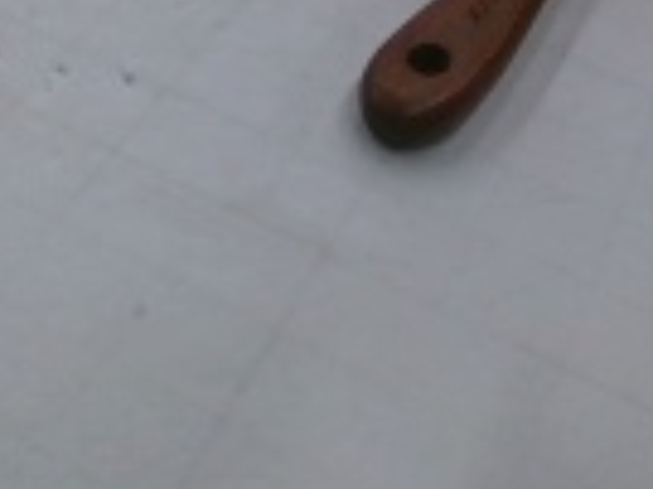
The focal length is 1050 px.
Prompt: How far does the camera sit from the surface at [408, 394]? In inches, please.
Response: 7.4 inches

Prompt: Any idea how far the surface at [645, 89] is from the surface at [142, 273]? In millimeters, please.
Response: 124 millimeters

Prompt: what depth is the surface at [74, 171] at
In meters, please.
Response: 0.206 meters

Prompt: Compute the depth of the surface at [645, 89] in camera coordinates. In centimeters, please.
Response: 24.1 centimeters

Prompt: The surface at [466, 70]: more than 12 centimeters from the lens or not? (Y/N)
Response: Y

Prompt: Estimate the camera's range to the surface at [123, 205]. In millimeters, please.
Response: 203 millimeters

